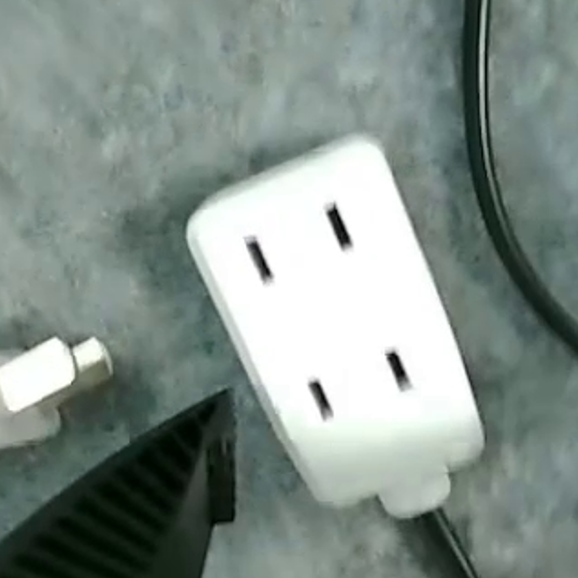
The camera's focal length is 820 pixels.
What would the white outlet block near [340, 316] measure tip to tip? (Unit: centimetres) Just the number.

5.8

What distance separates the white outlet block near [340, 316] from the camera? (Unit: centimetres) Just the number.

11.7

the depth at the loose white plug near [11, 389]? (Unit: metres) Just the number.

0.132

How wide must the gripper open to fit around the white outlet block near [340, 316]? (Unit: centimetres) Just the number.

2.9

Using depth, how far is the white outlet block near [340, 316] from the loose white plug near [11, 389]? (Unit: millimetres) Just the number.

55

